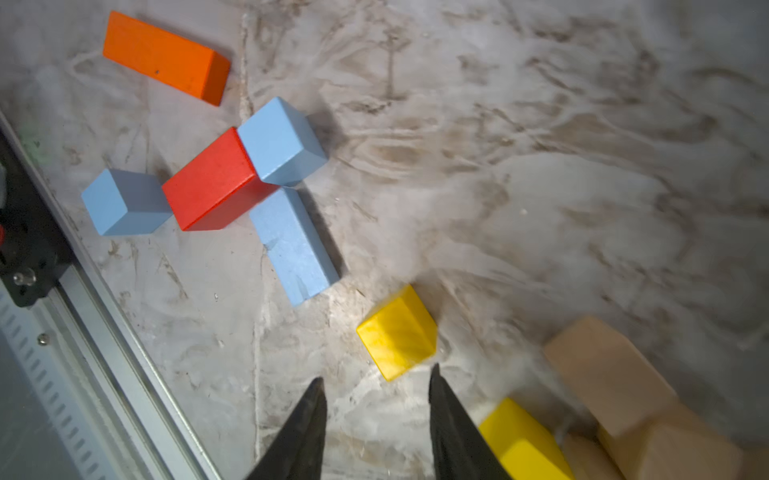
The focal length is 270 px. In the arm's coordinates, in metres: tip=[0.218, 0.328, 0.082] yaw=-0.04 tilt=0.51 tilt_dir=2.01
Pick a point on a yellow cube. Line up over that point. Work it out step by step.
Yellow cube: pixel (397, 333)
Going straight down, the gripper lands at: (399, 351)
Offset right in the image ≈ -0.001 m
Offset up in the image ≈ 0.009 m
Image right, in the arm's axes = (cos(yaw), sin(yaw)) = (cos(-0.04), sin(-0.04)) = (0.999, -0.040)
Image up, in the arm's axes = (-sin(yaw), cos(yaw)) = (0.040, 0.999)
Move = offset right · image right + offset up · image up = -0.001 · (0.999, -0.040) + 0.009 · (0.040, 0.999) = (-0.001, 0.009) m
New position = tip + move = (0.218, 0.328) + (-0.001, 0.009) = (0.217, 0.337) m
Distance to move = √((-0.001)² + 0.009²) = 0.009 m
Lined up to begin with (within 0.02 m)? 0.009 < 0.02, so yes
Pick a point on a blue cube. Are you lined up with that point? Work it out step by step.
Blue cube: pixel (281, 141)
Going straight down, the gripper lands at: (399, 351)
Offset right in the image ≈ -0.061 m
Offset up in the image ≈ 0.097 m
Image right, in the arm's axes = (cos(yaw), sin(yaw)) = (cos(-0.04), sin(-0.04)) = (0.999, -0.040)
Image up, in the arm's axes = (-sin(yaw), cos(yaw)) = (0.040, 0.999)
Move = offset right · image right + offset up · image up = -0.061 · (0.999, -0.040) + 0.097 · (0.040, 0.999) = (-0.057, 0.099) m
New position = tip + move = (0.218, 0.328) + (-0.057, 0.099) = (0.161, 0.427) m
Distance to move = √((-0.057)² + 0.099²) = 0.114 m
Lined up (within 0.02 m)? 0.114 ≥ 0.02, so no
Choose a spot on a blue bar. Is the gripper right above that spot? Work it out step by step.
Blue bar: pixel (299, 267)
Going straight down, the gripper lands at: (399, 351)
Offset right in the image ≈ -0.060 m
Offset up in the image ≈ 0.035 m
Image right, in the arm's axes = (cos(yaw), sin(yaw)) = (cos(-0.04), sin(-0.04)) = (0.999, -0.040)
Image up, in the arm's axes = (-sin(yaw), cos(yaw)) = (0.040, 0.999)
Move = offset right · image right + offset up · image up = -0.060 · (0.999, -0.040) + 0.035 · (0.040, 0.999) = (-0.059, 0.037) m
New position = tip + move = (0.218, 0.328) + (-0.059, 0.037) = (0.159, 0.365) m
Distance to move = √((-0.059)² + 0.037²) = 0.070 m
Lined up (within 0.02 m)? 0.070 ≥ 0.02, so no
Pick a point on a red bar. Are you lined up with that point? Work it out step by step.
Red bar: pixel (215, 181)
Going straight down, the gripper lands at: (399, 351)
Offset right in the image ≈ -0.102 m
Offset up in the image ≈ 0.079 m
Image right, in the arm's axes = (cos(yaw), sin(yaw)) = (cos(-0.04), sin(-0.04)) = (0.999, -0.040)
Image up, in the arm's axes = (-sin(yaw), cos(yaw)) = (0.040, 0.999)
Move = offset right · image right + offset up · image up = -0.102 · (0.999, -0.040) + 0.079 · (0.040, 0.999) = (-0.099, 0.083) m
New position = tip + move = (0.218, 0.328) + (-0.099, 0.083) = (0.119, 0.411) m
Distance to move = √((-0.099)² + 0.083²) = 0.129 m
Lined up (within 0.02 m)? 0.129 ≥ 0.02, so no
